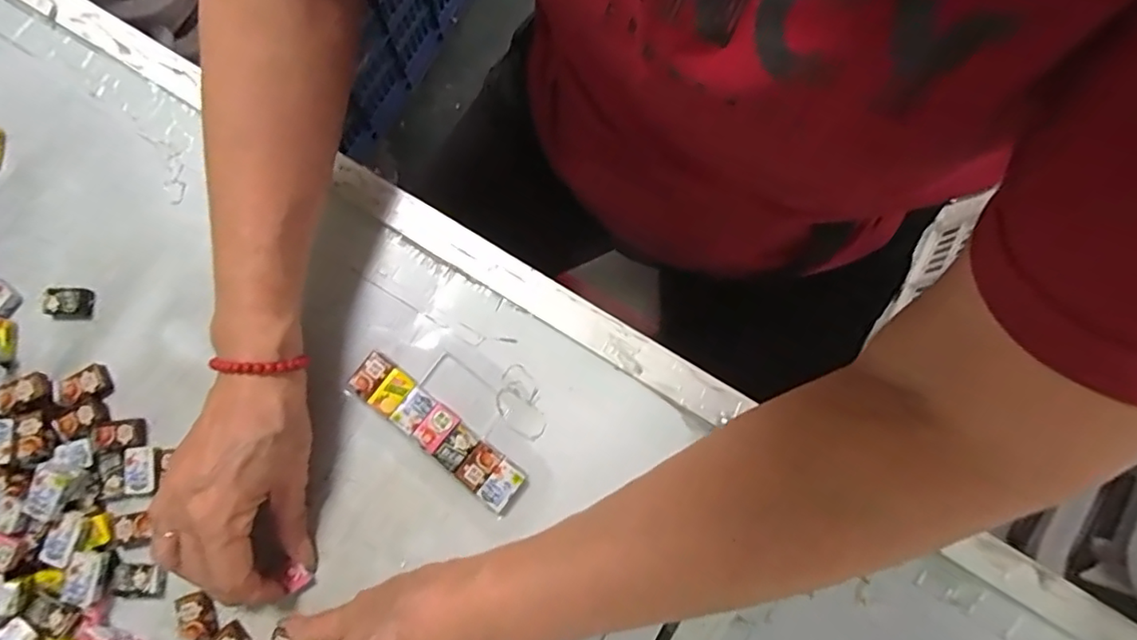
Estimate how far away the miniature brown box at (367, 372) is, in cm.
33.9
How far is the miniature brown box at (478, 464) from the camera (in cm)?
32.9
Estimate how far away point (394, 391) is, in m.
0.334
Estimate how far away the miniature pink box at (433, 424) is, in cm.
33.4
